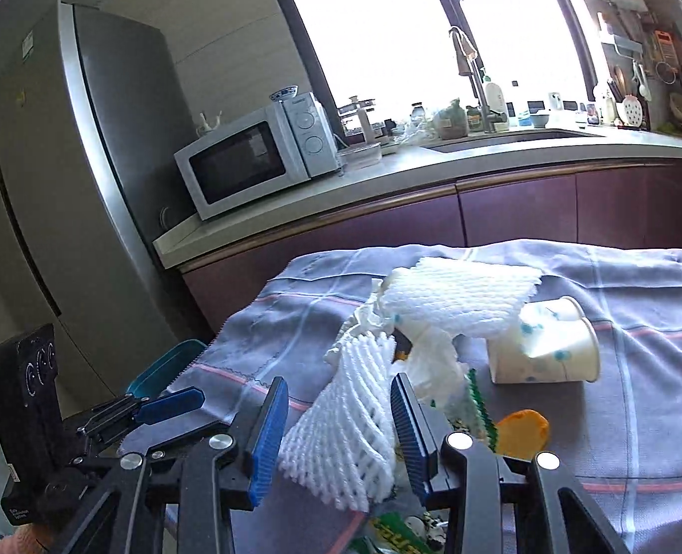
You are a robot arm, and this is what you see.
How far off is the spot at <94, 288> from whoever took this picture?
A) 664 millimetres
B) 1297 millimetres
A

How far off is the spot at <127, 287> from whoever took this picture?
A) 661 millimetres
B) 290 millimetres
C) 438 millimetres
A

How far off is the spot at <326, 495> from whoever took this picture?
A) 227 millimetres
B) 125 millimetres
B

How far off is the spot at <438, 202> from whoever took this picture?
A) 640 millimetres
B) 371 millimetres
A

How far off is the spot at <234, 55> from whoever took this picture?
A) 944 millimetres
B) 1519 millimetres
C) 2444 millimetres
A

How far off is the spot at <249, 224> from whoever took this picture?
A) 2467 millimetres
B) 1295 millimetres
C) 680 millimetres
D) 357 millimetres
C

